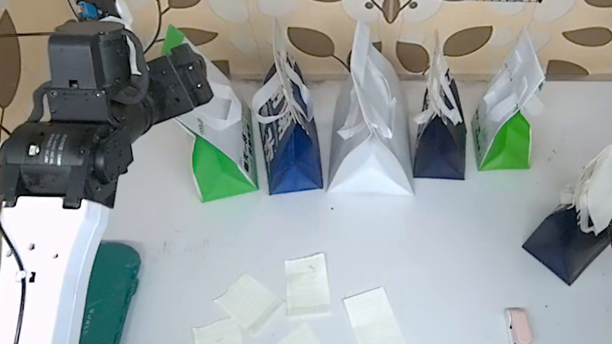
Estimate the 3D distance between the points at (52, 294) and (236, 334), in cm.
51.9
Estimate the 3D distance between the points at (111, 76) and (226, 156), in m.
0.466
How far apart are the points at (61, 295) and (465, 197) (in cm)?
76.4
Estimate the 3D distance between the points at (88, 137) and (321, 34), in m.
0.794
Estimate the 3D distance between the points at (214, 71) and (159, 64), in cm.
46.5
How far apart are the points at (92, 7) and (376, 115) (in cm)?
47.9
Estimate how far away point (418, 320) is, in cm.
89.1
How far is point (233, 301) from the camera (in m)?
0.913
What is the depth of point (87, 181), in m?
0.424
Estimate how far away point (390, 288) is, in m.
0.920
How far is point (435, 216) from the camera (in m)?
0.979
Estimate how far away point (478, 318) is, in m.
0.891
